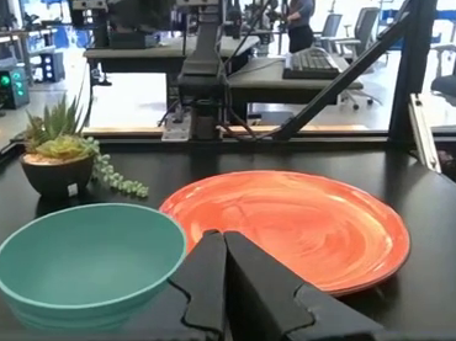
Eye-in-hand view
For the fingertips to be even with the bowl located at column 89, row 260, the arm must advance 23.4 centimeters.
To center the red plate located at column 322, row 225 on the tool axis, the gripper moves 14.3 centimeters to the right and 15.1 centimeters down.
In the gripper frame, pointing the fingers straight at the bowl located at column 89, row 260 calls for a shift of 10.6 centimeters to the left and 14.4 centimeters down.
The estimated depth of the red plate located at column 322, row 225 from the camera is 46.4 centimeters.
